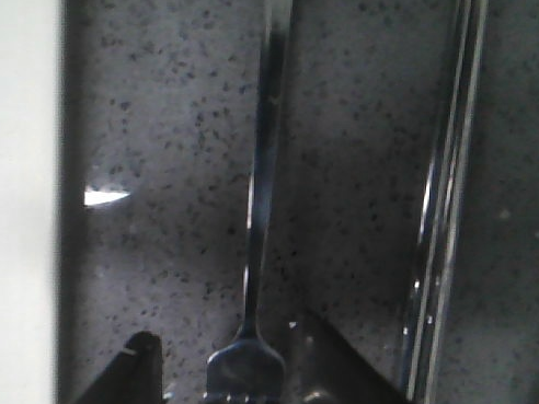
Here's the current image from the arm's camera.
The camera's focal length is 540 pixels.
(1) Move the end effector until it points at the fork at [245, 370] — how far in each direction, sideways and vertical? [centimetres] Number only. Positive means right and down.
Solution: [0.3, 3.3]
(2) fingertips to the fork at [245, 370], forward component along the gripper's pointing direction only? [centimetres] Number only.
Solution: 4.5
